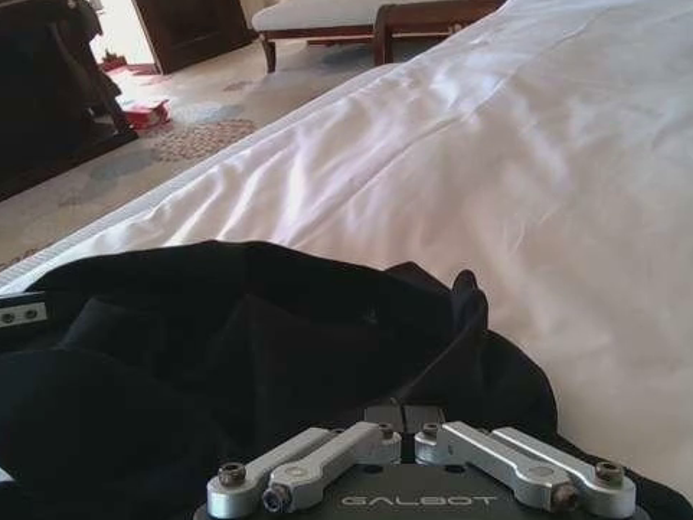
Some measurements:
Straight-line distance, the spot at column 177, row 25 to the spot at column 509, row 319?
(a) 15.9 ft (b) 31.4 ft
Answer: a
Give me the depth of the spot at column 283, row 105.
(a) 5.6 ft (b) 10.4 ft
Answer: b
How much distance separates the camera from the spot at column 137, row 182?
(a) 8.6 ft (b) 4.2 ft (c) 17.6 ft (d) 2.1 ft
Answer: a
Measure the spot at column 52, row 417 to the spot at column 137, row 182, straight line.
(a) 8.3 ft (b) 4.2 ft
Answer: a
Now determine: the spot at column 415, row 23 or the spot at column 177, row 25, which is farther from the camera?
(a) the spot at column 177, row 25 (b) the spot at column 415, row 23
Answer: a
